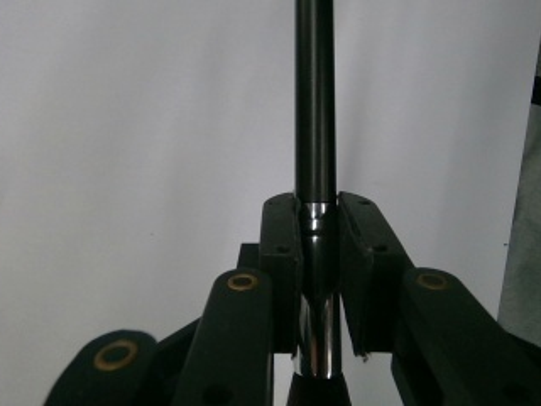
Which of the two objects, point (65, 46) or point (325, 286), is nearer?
point (325, 286)

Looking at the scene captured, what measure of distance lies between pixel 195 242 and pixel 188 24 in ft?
0.440

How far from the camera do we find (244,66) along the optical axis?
21.6cm

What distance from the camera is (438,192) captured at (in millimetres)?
194

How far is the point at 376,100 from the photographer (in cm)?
20.7

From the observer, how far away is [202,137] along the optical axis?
0.207 m

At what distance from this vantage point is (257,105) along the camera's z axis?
0.210m

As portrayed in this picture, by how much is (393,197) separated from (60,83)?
20.4cm

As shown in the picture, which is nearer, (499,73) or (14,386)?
(14,386)

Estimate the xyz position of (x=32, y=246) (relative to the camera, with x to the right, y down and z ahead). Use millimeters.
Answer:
(-127, 23, 198)

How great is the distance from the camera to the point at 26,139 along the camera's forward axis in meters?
0.212

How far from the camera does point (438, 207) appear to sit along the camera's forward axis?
0.192m

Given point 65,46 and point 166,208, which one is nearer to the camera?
point 166,208

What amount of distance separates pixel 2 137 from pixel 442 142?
0.819 ft

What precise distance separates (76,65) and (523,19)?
0.269 m

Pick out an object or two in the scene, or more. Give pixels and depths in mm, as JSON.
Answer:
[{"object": "white worktop", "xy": [92, 127], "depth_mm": 212}, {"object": "black pen-like rod", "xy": [313, 102], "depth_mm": 87}]

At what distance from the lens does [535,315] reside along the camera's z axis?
0.307 metres

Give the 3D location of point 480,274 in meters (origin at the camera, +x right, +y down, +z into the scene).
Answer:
(0.107, 0.037, 0.183)
